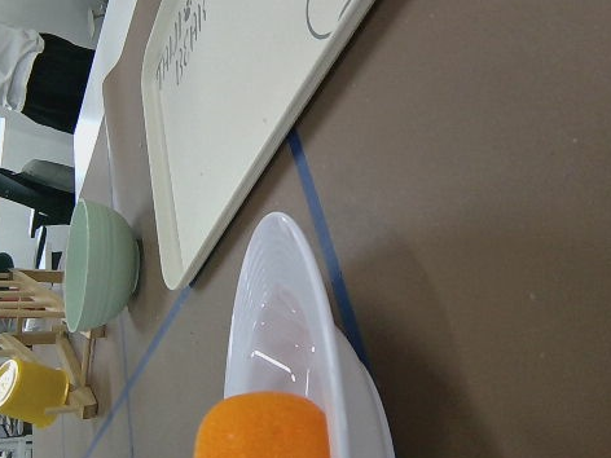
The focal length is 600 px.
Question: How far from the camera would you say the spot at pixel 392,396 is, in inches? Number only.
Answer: 9.6

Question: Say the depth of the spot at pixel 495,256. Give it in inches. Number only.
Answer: 8.0

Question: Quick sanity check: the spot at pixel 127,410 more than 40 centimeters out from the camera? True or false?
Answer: true

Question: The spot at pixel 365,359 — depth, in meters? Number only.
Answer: 0.260

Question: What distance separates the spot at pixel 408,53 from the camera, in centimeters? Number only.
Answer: 24.7

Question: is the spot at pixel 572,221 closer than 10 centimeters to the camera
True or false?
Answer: false

